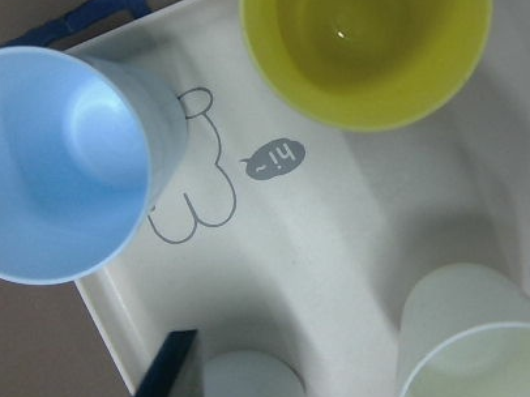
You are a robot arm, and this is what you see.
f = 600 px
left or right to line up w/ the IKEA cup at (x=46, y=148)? left
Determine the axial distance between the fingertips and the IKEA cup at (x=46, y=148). ~79mm
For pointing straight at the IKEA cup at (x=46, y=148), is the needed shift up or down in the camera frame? up
